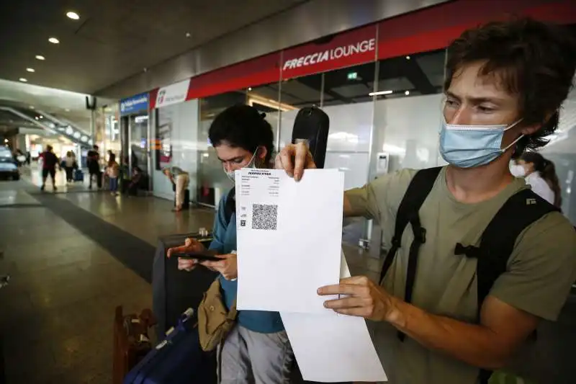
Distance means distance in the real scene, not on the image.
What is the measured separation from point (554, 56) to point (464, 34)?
0.71 ft

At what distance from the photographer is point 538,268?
2.03 feet

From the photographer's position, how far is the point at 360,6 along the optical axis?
4473 mm

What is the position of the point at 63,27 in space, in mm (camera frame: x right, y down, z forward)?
(-5135, -3746, 6520)

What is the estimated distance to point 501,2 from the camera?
3.44m

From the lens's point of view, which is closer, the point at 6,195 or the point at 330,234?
the point at 330,234

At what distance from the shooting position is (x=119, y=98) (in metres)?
11.4

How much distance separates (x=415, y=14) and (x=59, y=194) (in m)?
11.3

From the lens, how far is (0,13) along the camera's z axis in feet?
19.2

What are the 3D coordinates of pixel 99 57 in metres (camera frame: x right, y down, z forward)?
(-5.61, -3.99, 8.48)

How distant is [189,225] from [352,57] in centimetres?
439

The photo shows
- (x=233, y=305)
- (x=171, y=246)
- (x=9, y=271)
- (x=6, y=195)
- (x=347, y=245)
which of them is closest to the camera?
(x=233, y=305)

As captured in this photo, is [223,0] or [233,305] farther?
[223,0]

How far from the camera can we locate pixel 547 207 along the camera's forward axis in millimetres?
664

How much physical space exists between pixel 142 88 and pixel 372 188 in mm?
10934

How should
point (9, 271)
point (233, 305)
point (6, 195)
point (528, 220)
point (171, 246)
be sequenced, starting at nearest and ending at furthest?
point (528, 220) < point (233, 305) < point (171, 246) < point (9, 271) < point (6, 195)

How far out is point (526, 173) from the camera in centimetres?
317

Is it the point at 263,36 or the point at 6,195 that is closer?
the point at 263,36

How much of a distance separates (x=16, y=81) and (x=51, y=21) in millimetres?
7976

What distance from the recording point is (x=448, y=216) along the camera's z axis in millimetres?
779

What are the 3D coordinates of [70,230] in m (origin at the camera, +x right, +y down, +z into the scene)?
(-4.01, 0.70, 5.27)

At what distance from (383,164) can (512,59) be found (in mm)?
4110

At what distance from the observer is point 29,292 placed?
9.66 ft
